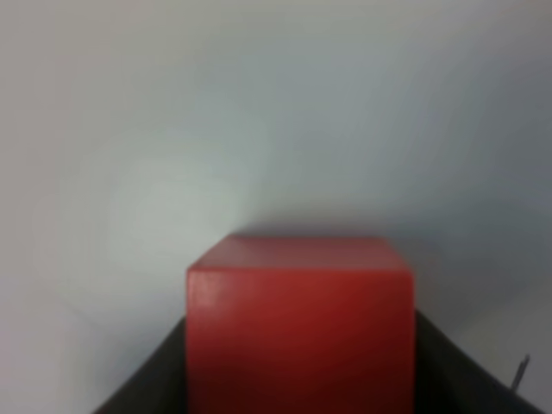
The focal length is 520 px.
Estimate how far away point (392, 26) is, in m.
0.118
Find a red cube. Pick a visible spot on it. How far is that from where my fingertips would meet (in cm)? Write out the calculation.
Where the fingertips would meet: at (288, 338), depth: about 12.0 cm
Red cube: at (299, 323), depth: about 8.6 cm
Forward = object depth - fingertip depth = 8.6 - 12.0 = -3.4 cm
Right of the fingertips: about 0.1 cm
Down from the fingertips: about -1.1 cm
Total distance = sqrt(forward^2 + right^2 + down^2) = sqrt((-3.4)^2 + 0.1^2 + (-1.1)^2) = 3.6 cm
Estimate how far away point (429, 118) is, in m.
0.120
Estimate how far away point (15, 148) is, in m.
0.126
